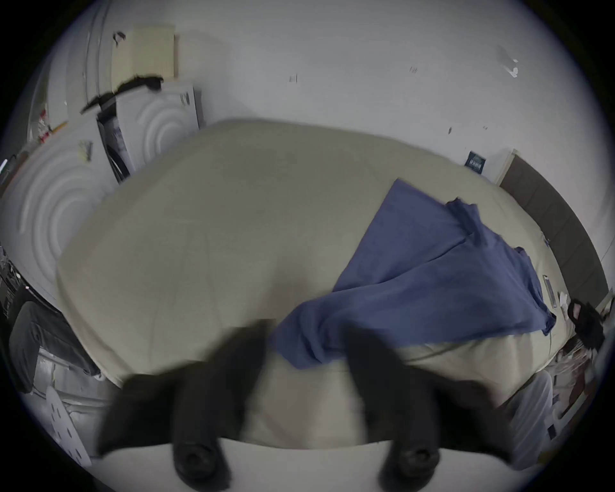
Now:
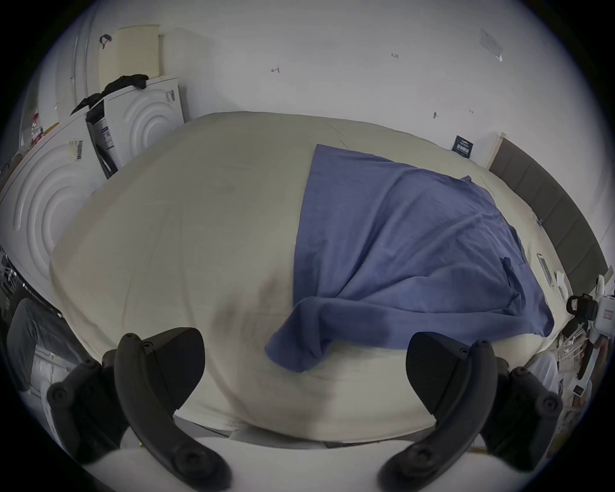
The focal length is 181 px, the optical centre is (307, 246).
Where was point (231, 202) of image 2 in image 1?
[266, 232]
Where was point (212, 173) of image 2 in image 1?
[239, 193]
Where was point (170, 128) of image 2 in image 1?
[184, 132]
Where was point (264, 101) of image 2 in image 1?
[281, 110]
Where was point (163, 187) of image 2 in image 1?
[185, 205]
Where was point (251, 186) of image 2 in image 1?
[285, 214]
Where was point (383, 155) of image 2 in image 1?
[407, 178]
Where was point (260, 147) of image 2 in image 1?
[287, 165]
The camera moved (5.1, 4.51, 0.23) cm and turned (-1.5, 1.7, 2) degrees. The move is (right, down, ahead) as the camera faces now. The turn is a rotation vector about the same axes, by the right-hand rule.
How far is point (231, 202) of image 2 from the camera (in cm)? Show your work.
In image 1: (266, 232)
Lens distortion: too large to triangulate
Depth ≈ 27.7 cm
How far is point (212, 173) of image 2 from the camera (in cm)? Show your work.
In image 1: (239, 193)
Lens distortion: too large to triangulate
Depth ≈ 33.7 cm
